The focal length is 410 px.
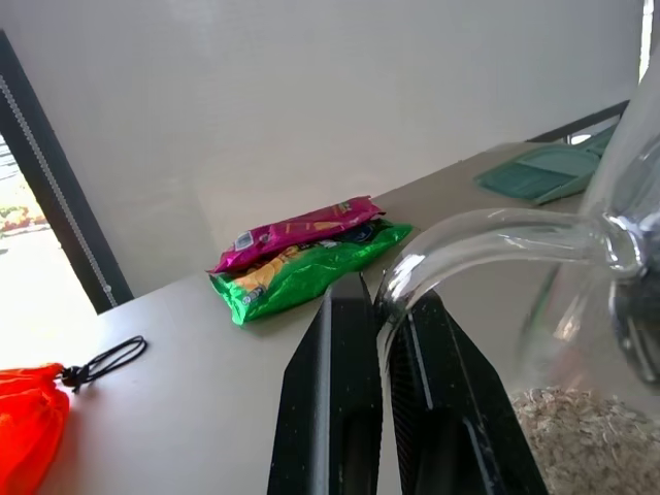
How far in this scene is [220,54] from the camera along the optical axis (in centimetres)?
62.9

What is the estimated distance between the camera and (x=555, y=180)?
0.497m

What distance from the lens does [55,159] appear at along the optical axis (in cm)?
56.4

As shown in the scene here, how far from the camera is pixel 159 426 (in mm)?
279

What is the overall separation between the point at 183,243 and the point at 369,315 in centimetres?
65.3

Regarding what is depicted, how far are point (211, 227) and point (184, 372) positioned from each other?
1.279 feet

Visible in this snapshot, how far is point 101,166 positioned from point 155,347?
343 mm

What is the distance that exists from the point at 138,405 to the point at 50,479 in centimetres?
6.7

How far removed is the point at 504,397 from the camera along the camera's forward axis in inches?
2.47

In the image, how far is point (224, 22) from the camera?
619 millimetres

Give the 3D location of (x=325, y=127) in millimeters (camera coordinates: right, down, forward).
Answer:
(-10, -222, 739)

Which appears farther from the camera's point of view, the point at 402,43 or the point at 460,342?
the point at 402,43

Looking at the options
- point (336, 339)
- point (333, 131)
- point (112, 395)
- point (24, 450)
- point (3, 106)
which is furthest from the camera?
point (333, 131)

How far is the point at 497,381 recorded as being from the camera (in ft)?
0.213

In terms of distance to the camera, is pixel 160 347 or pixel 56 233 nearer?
pixel 160 347

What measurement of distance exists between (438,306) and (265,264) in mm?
390

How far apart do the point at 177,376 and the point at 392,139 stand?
62.6 centimetres

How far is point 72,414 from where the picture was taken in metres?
0.318

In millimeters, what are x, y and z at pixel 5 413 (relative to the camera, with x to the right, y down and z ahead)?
(-200, 101, 246)

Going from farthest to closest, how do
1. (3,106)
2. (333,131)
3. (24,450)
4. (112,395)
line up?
(333,131) > (3,106) > (112,395) > (24,450)

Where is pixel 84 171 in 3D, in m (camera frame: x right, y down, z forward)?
(-0.358, -0.113, 0.583)

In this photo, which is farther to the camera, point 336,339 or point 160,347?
point 160,347

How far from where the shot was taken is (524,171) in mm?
560
